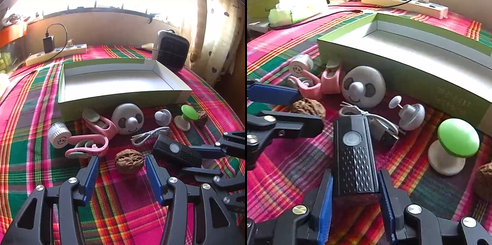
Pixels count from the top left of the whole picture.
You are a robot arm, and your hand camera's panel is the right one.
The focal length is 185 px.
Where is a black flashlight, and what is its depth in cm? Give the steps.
Position in the image: (354, 158)
Edge pixels: (334, 158), (374, 158)
Size in pixels = 374 − 334 = 40 px
Real size ≈ 2.5 cm
Distance = focal length × real size / size in pixels = 185 × 2.5 / 40 = 11.6 cm
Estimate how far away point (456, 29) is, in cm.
32.5
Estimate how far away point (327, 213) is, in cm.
8.4
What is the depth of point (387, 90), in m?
0.189
